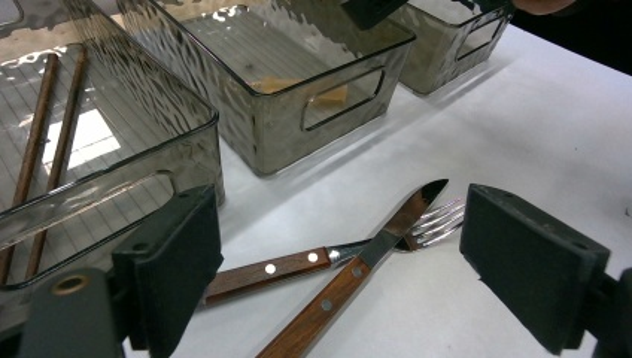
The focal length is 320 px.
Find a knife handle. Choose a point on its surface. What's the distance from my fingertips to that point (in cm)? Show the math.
Where the fingertips would meet: at (345, 197), depth ≈ 11.2 cm
Knife handle: at (292, 340), depth ≈ 16.7 cm
Forward = object depth − fingertip depth = 16.7 − 11.2 = 5.5 cm
Right of the fingertips ≈ -2.2 cm
Down from the fingertips ≈ 7.7 cm
Straight-line distance = √(forward² + right² + down²) = √(5.5² + (-2.2)² + 7.7²) = 9.7 cm
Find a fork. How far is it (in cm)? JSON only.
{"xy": [237, 281], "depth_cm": 18.3}
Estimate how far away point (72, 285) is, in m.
0.060
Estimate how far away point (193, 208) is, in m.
0.082
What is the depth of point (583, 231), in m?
0.245
